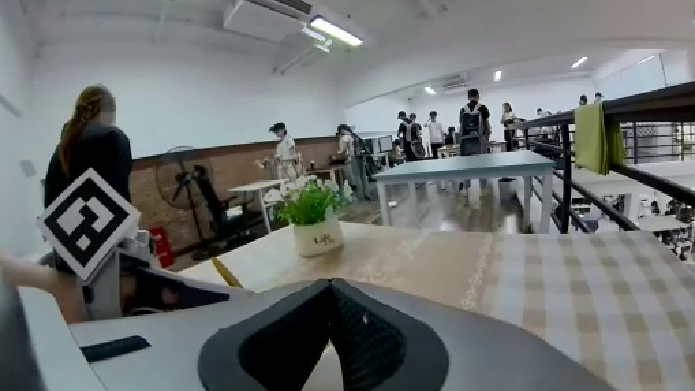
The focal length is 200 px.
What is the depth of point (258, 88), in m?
2.985
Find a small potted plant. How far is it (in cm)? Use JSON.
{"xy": [310, 204], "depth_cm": 44.1}
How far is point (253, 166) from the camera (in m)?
2.958
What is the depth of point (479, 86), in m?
3.703
